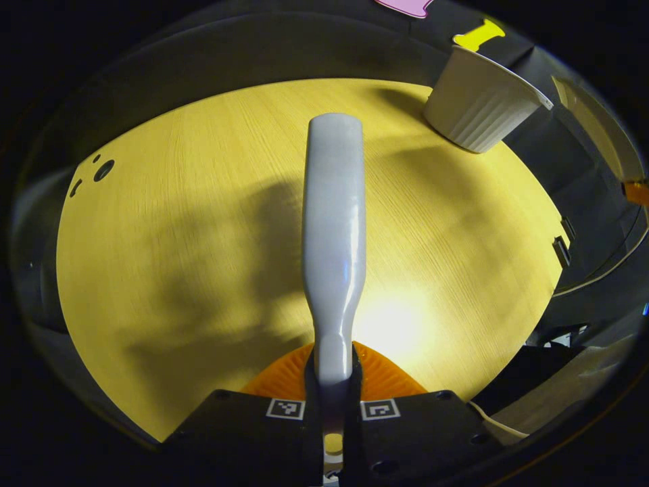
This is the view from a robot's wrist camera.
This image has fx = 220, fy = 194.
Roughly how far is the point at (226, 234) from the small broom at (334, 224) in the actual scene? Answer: Roughly 12.3 centimetres.
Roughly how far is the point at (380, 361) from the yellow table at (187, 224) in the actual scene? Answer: Roughly 20.7 centimetres.
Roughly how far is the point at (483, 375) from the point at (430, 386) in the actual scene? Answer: Roughly 8.6 centimetres.
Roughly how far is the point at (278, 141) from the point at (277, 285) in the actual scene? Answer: Roughly 19.2 centimetres.
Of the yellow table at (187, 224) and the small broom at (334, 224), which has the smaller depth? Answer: The small broom, it seems.
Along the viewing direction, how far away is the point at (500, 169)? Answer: That's 31.0 centimetres.
